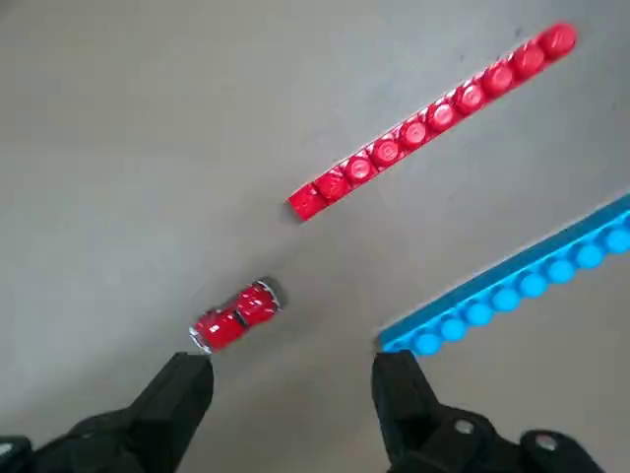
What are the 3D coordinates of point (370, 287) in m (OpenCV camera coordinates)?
(0.063, 0.056, 0.458)

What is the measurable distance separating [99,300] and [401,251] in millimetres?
379

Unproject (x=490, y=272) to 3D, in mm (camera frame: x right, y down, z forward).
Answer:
(201, 37, 441)

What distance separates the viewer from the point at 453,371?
1.561ft

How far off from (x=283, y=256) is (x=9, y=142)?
0.345 m

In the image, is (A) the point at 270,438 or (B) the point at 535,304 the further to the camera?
(A) the point at 270,438

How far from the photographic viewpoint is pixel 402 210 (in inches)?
17.20

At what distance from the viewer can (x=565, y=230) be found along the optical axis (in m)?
0.431

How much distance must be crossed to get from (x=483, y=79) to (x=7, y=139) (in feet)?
1.730

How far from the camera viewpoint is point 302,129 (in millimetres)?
423

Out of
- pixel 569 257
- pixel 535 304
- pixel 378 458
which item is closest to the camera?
pixel 569 257

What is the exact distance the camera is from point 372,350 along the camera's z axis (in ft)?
1.557

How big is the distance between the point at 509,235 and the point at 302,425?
0.353m

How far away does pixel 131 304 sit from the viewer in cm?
47.6

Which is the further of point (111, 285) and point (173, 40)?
point (111, 285)

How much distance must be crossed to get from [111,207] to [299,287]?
0.244 m

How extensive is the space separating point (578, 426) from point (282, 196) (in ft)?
1.560

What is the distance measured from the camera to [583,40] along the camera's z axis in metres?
0.393

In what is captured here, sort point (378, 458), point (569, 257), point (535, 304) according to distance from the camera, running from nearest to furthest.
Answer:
point (569, 257)
point (535, 304)
point (378, 458)

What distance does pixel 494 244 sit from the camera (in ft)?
1.446

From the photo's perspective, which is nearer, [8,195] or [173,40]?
[173,40]

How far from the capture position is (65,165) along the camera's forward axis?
1.453 ft

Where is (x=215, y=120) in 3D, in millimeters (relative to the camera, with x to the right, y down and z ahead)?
(-115, -134, 425)
